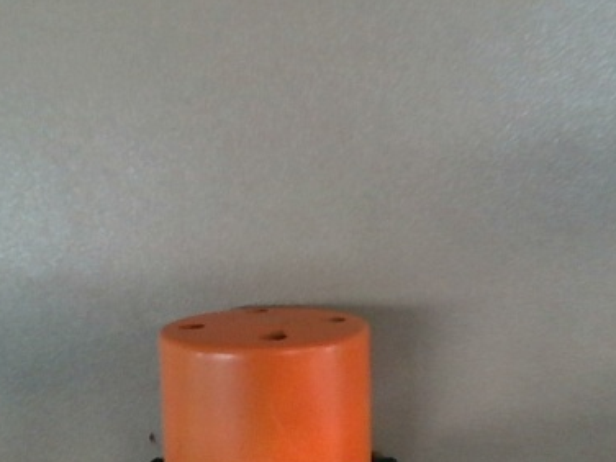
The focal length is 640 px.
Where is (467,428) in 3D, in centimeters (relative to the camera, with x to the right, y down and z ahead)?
(3.9, 4.8, 15.3)

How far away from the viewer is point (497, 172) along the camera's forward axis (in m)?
0.149

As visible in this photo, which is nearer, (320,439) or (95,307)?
(320,439)

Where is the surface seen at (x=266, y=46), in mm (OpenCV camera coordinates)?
(-10, -44, 152)

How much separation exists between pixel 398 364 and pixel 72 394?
0.274 feet

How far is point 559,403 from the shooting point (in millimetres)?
151

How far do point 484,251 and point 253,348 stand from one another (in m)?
0.062

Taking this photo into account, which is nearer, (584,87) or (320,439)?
(320,439)

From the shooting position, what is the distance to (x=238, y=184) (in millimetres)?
155

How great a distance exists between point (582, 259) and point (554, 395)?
0.110 feet

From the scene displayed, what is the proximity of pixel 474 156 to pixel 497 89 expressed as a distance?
1.6 cm

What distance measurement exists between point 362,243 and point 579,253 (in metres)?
0.051

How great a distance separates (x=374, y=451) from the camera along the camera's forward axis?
156mm

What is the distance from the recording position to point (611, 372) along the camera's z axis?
5.87 inches

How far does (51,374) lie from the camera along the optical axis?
0.162 meters

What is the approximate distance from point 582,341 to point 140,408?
0.362 ft

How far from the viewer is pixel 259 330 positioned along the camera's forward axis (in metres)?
0.135

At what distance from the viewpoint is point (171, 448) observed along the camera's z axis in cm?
13.0

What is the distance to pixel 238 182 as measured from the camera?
0.508 feet

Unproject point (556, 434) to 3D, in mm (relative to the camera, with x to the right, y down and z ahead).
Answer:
(60, 50, 151)
